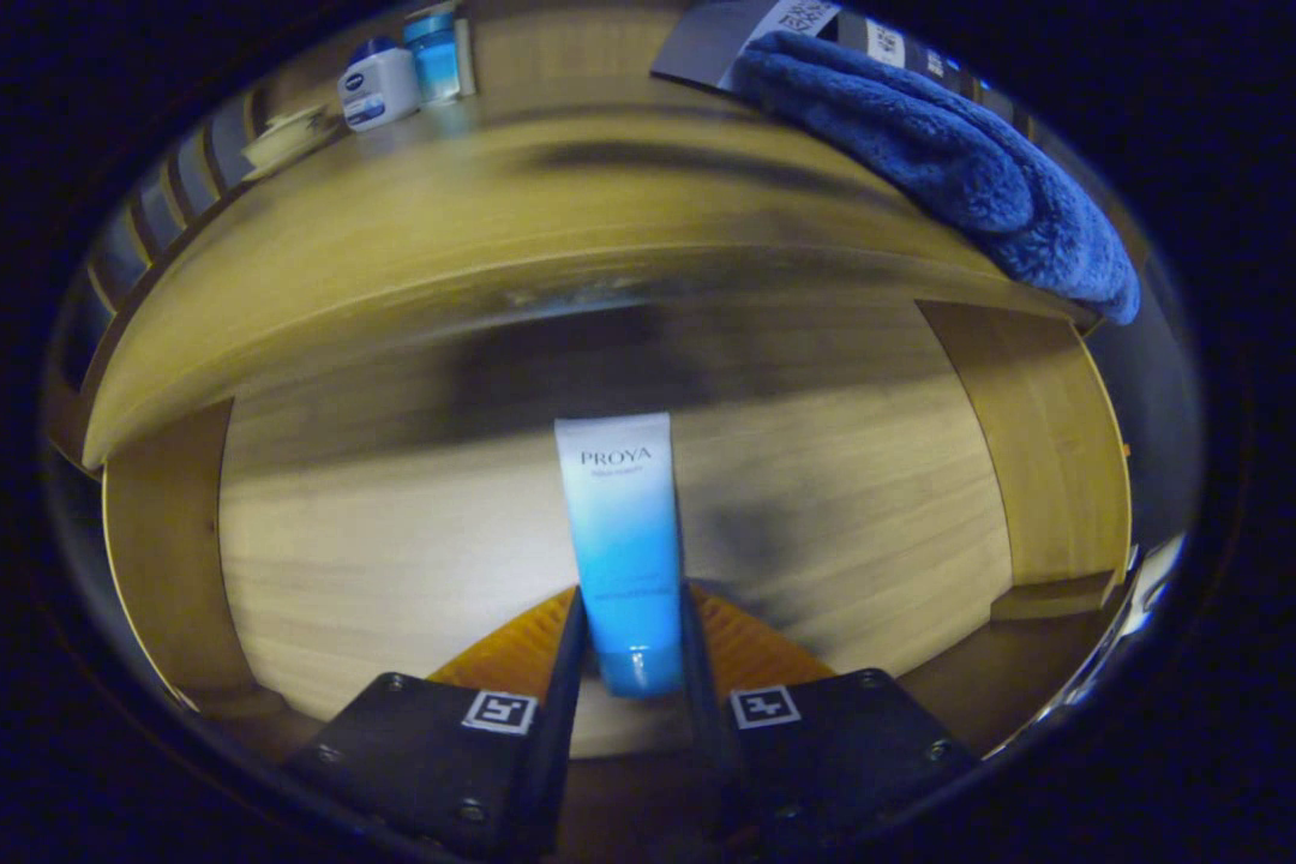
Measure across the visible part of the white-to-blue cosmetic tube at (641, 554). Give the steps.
True size ≈ 3.5 cm
Edge pixels: (574, 561), (681, 551)
Apparent size = √((681 − 574)² + (561 − 551)²) = 107 px
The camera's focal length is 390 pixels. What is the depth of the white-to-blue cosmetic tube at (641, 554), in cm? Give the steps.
Depth = focal length × true size ÷ apparent size = 390 × 3.5 ÷ 107 = 12.8 cm
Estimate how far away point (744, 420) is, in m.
0.164
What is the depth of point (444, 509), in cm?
14.7
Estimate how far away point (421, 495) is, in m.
0.149
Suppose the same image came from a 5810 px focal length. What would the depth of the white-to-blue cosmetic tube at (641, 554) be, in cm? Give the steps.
Depth = focal length × true size ÷ apparent size = 5810 × 3.5 ÷ 107 = 190.0 cm
